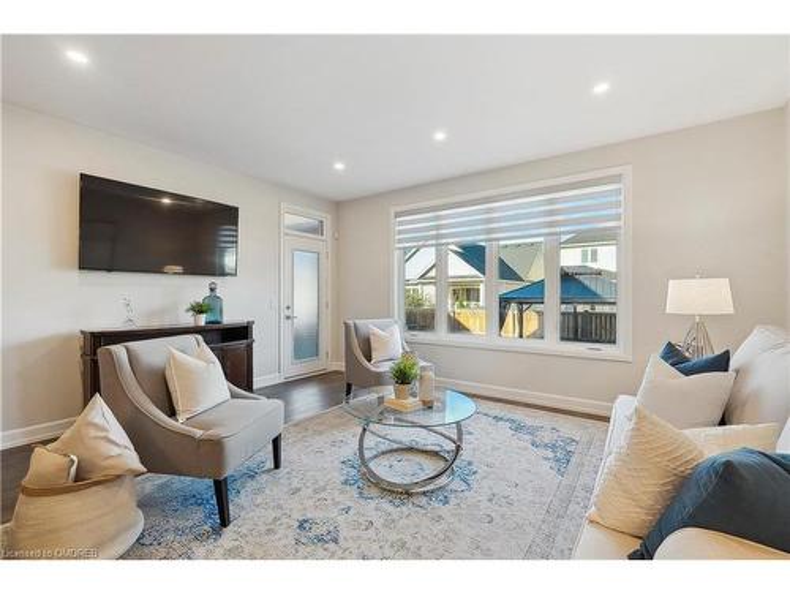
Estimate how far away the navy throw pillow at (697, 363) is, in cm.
179.5
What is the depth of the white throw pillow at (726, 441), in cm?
104.7
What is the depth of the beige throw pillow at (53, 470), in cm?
142.2
